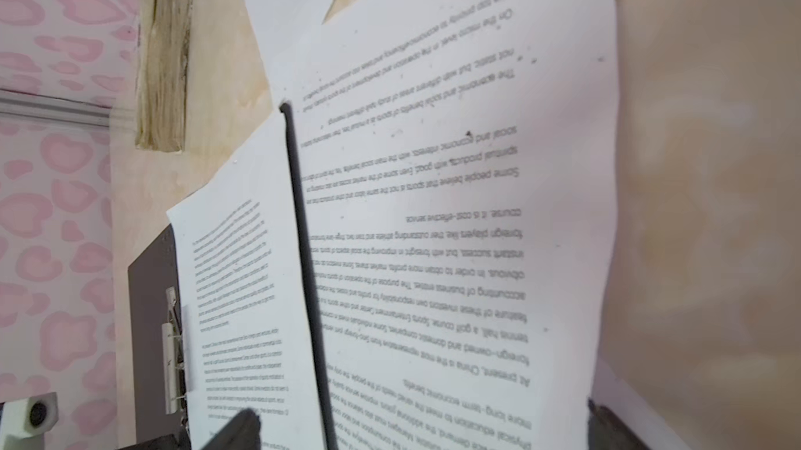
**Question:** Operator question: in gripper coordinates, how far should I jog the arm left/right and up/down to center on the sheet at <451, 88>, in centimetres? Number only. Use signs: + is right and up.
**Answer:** [+1.4, +5.8]

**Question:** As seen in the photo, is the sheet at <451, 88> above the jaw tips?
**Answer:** yes

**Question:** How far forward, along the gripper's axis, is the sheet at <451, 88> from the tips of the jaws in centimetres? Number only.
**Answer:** 9.1

